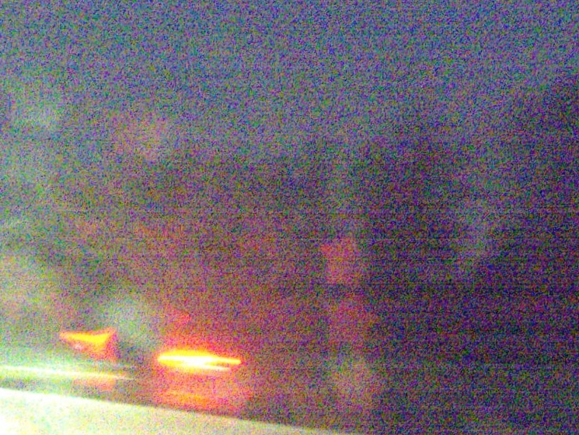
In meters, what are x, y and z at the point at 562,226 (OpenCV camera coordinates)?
(14.23, 0.40, 39.14)

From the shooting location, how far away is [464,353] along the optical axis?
38595mm

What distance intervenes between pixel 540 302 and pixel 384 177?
1216 cm

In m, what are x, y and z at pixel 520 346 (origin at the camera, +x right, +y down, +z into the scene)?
(11.51, 6.19, 37.14)

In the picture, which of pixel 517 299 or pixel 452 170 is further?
pixel 452 170

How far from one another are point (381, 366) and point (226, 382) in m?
14.9

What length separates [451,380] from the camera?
118 ft

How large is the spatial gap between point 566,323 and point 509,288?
6.53 m

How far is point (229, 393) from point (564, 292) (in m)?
19.7

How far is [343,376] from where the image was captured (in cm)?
4105

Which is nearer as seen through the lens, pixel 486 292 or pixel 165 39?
pixel 165 39

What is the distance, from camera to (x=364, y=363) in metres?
43.4

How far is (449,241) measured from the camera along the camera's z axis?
152 ft

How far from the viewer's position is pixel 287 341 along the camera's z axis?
167 ft

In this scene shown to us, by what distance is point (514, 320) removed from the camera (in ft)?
130

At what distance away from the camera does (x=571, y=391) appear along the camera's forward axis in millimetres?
30337

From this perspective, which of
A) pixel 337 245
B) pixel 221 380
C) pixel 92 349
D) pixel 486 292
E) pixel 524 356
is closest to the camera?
pixel 221 380

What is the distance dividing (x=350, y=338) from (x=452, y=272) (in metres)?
7.88

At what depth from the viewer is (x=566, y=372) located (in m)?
30.8

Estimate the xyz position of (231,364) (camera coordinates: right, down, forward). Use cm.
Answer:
(-185, 474, 2573)

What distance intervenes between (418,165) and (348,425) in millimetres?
34488

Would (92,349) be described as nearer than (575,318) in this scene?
No

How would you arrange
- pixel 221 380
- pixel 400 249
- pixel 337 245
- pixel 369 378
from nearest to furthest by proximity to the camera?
1. pixel 221 380
2. pixel 369 378
3. pixel 400 249
4. pixel 337 245
